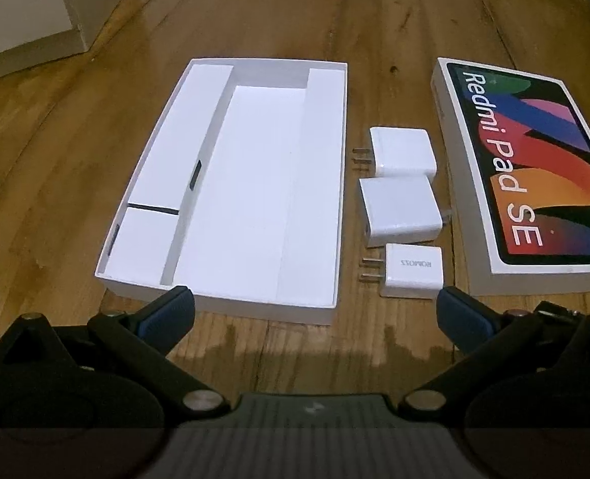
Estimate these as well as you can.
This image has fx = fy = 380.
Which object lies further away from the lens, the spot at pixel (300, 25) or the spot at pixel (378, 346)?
spot at pixel (300, 25)
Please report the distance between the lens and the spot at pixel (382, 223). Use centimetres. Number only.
23.5
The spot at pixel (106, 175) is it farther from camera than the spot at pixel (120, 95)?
No
